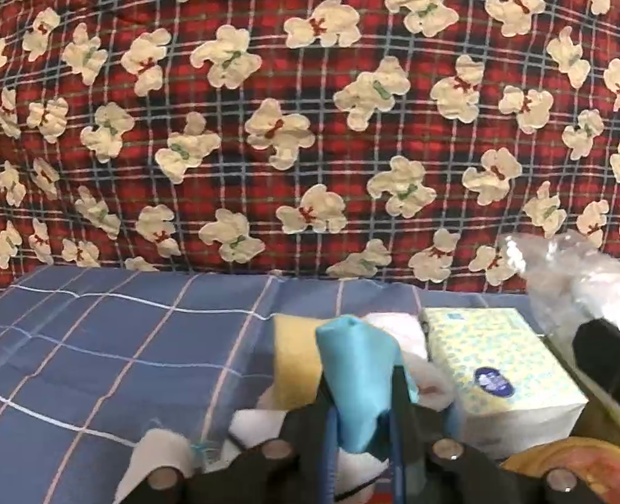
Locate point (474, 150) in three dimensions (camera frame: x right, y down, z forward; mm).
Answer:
(181, -118, 376)

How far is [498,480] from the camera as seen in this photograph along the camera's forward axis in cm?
5.7

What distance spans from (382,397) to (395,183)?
331 millimetres

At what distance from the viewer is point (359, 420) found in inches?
3.54

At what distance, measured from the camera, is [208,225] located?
16.55 inches

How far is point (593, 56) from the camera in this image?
0.319 m

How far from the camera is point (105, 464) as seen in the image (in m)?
0.179

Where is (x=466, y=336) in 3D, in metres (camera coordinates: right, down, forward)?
(0.113, 0.061, 0.246)

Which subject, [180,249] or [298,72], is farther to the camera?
[180,249]

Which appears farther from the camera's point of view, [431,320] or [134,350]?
[134,350]

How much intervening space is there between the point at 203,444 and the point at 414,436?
0.588 feet

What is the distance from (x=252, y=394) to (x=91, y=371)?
145 millimetres

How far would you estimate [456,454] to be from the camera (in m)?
0.067

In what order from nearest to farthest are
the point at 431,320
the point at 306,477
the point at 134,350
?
the point at 306,477
the point at 431,320
the point at 134,350

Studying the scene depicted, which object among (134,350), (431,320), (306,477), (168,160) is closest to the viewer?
(306,477)

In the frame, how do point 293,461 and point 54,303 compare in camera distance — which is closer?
point 293,461

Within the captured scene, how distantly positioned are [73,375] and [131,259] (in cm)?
23.4

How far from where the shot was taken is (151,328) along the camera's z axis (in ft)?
1.089

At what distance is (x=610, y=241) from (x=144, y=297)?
62.8cm

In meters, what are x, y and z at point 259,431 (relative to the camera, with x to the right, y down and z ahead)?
(-0.023, 0.074, 0.141)

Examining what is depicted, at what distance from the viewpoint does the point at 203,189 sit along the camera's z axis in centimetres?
40.1

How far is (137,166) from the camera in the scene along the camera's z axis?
0.390 metres

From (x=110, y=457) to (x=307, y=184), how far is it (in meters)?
0.318
